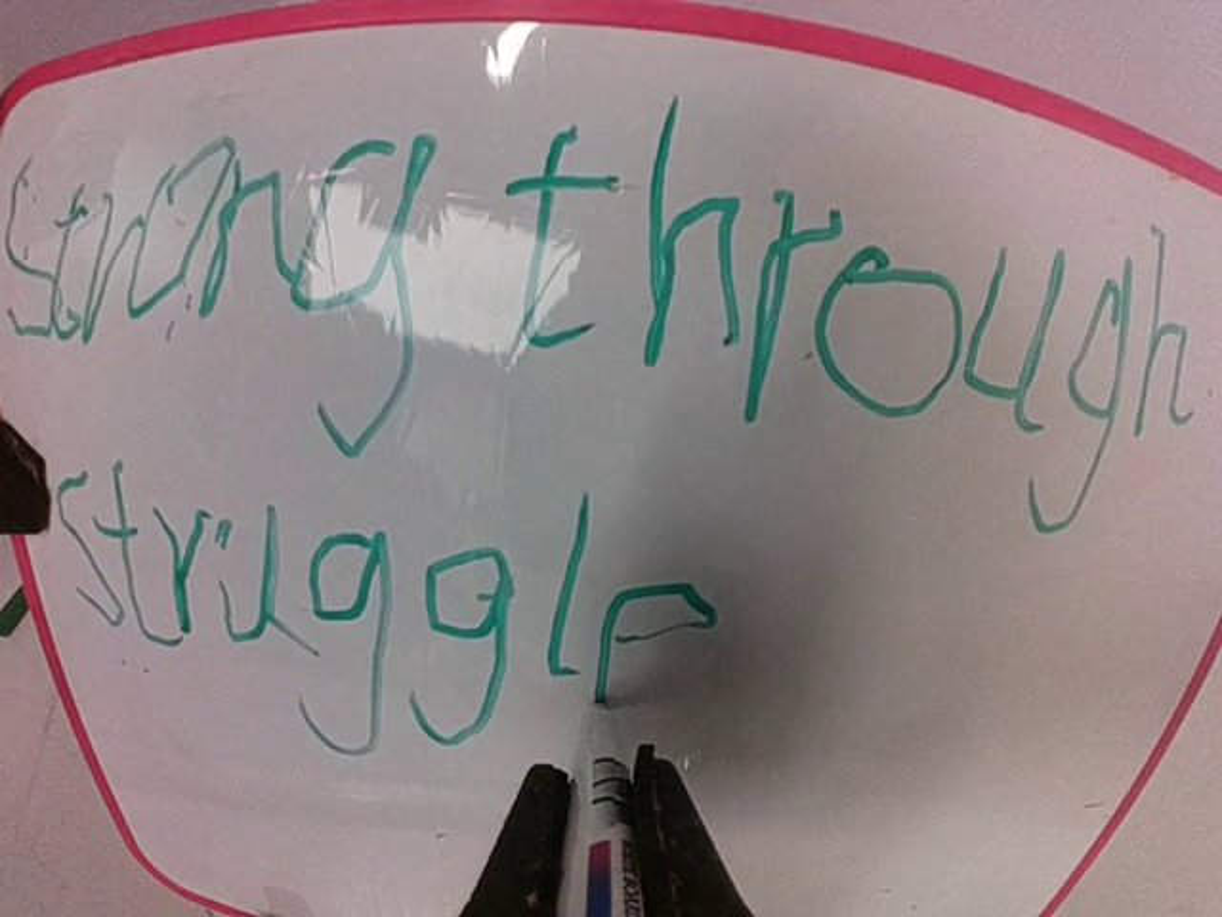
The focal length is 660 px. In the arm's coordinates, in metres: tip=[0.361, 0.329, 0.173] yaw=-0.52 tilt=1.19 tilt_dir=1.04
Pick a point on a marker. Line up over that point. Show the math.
Marker: pixel (600, 887)
Going straight down, the gripper lands at: (612, 789)
Error right in the picture ~ -0.003 m
Error up in the picture ~ -0.018 m
Picture right, in the arm's axes = (cos(yaw), sin(yaw)) = (cos(-0.52), sin(-0.52)) = (0.868, -0.497)
Picture up, in the arm's axes = (-sin(yaw), cos(yaw)) = (0.497, 0.868)
Move = error right * picture right + error up * picture up = -0.003 * (0.868, -0.497) + (-0.018) * (0.497, 0.868) = (-0.012, -0.014) m
Goal = tip + move = (0.361, 0.329) + (-0.012, -0.014) = (0.349, 0.315) m
Distance to move = sqrt((-0.012)**2 + (-0.014)**2) = 0.018 m
Lined up already (within 0.02 m)? 0.018 < 0.02, so yes
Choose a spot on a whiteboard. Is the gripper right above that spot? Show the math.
Whiteboard: pixel (778, 421)
Going straight down, the gripper lands at: (612, 789)
Error right in the picture ~ 0.029 m
Error up in the picture ~ 0.059 m
Picture right, in the arm's axes = (cos(yaw), sin(yaw)) = (cos(-0.52), sin(-0.52)) = (0.868, -0.497)
Picture up, in the arm's axes = (-sin(yaw), cos(yaw)) = (0.497, 0.868)
Move = error right * picture right + error up * picture up = 0.029 * (0.868, -0.497) + 0.059 * (0.497, 0.868) = (0.054, 0.037) m
Goal = tip + move = (0.361, 0.329) + (0.054, 0.037) = (0.415, 0.366) m
Distance to move = sqrt(0.054**2 + 0.037**2) = 0.065 m
Lined up (within 0.02 m)? 0.065 >= 0.02, so no
